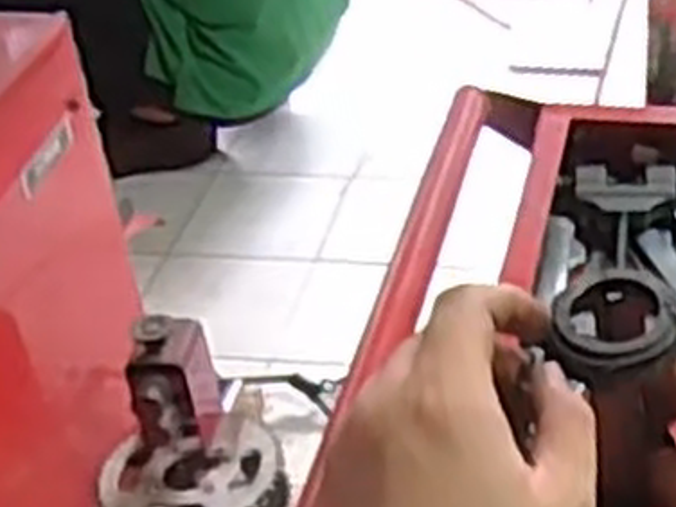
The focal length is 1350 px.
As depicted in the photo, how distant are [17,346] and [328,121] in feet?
3.252

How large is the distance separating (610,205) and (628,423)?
21.6 centimetres

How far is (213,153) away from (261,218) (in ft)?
0.622

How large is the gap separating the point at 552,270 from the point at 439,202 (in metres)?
0.072

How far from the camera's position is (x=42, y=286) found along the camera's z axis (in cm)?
147.4

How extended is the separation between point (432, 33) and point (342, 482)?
7.166 feet

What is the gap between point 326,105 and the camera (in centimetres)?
240.7

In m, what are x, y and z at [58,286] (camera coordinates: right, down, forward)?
(-0.276, 0.032, 1.483)

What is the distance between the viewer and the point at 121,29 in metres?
2.075

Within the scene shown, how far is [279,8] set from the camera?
2056 mm

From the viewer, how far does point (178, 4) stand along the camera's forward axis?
2010mm

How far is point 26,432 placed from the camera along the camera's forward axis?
1481 millimetres

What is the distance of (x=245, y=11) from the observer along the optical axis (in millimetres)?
2013

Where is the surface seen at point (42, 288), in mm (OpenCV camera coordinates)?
(-290, 34, 1475)

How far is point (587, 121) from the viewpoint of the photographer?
734 mm

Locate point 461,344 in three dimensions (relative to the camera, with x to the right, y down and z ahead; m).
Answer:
(0.041, 0.030, 0.448)

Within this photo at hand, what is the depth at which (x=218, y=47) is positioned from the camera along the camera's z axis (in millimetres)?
2031
